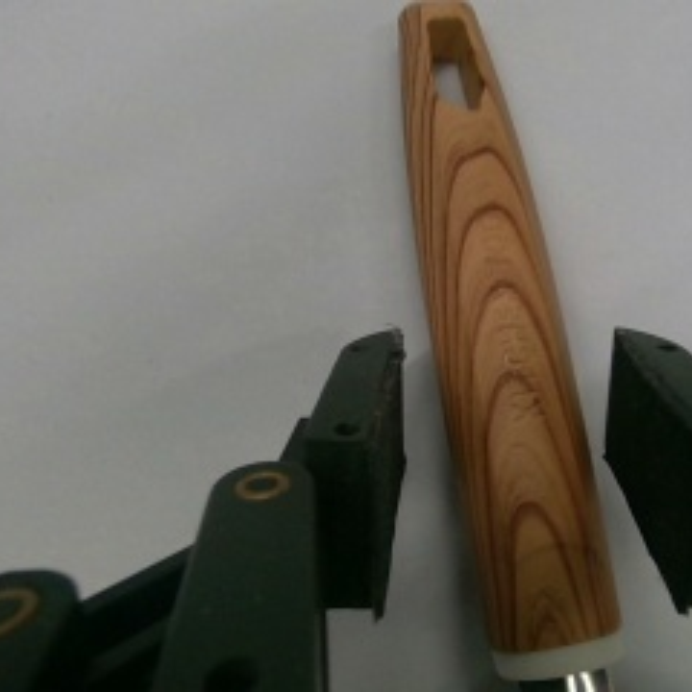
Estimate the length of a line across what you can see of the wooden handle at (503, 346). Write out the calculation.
Actual size: about 2.1 cm
Edges: (437, 359), (562, 336)
Size in the image = sqrt((562 - 437)^2 + (359 - 336)^2) = 127 px
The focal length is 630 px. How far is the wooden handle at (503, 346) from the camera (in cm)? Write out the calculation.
Distance from the camera = focal length * actual size / size in the image = 630 * 2.1 / 127 = 10.4 cm
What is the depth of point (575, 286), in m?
0.123
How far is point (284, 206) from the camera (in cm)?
12.5
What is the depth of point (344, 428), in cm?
7.1
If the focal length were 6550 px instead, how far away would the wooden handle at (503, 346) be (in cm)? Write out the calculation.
Distance from the camera = focal length * actual size / size in the image = 6550 * 2.1 / 127 = 108.3 cm
